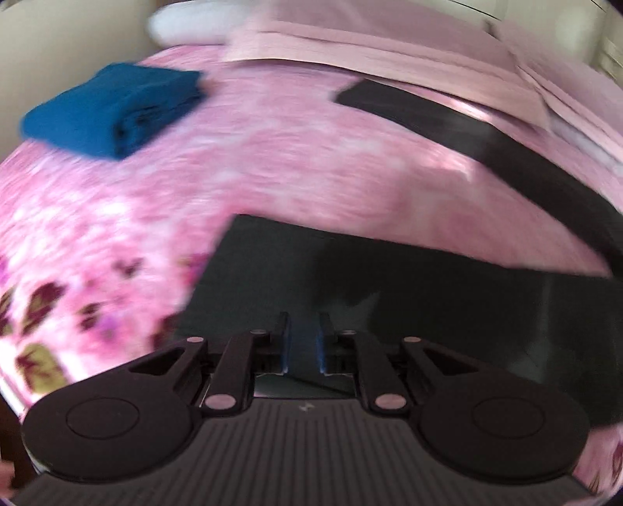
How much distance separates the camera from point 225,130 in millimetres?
359

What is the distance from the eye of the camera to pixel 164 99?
325 mm

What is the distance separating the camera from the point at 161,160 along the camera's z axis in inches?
12.10

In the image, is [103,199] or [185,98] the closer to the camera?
[103,199]

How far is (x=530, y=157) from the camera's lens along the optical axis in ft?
1.322

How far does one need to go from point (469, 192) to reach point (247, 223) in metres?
0.274

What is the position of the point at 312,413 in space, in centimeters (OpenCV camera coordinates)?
(0.2, 3.7, 5.8)

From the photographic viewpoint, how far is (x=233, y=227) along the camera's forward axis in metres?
0.248

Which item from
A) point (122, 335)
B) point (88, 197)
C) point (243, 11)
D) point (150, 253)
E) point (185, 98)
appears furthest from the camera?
point (243, 11)

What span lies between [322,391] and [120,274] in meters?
0.182

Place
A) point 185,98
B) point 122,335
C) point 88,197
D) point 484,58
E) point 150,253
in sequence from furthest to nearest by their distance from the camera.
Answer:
1. point 484,58
2. point 185,98
3. point 88,197
4. point 150,253
5. point 122,335

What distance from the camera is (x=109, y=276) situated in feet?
0.670

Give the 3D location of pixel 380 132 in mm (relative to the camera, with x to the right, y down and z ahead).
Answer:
(108, -167, 386)

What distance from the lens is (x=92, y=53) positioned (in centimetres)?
56.0

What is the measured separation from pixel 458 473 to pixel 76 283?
276 millimetres

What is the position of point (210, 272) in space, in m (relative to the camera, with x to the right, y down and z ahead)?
(-0.073, 0.018, 0.218)

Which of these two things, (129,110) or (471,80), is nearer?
(129,110)

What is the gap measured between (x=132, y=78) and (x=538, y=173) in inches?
26.74

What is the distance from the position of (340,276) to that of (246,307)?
0.076 m

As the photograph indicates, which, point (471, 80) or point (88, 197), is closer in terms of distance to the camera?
point (88, 197)

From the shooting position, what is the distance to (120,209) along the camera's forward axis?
25.2cm

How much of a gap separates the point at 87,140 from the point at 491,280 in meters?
0.481

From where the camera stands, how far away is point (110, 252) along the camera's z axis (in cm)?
21.9
